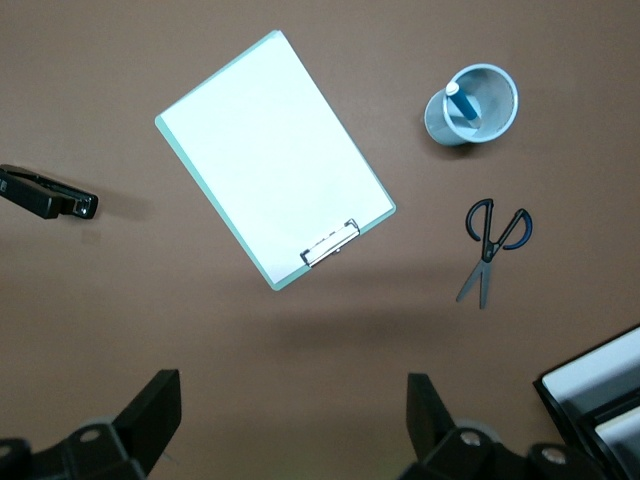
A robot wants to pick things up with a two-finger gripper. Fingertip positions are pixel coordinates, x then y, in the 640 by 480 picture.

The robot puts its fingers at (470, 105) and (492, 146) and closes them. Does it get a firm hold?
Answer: Yes

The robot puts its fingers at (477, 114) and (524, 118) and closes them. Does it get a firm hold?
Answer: Yes

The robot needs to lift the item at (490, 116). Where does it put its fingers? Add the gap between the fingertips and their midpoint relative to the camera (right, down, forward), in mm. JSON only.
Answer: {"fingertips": [[427, 87], [461, 104]], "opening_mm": 47, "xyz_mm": [149, -178, 469]}

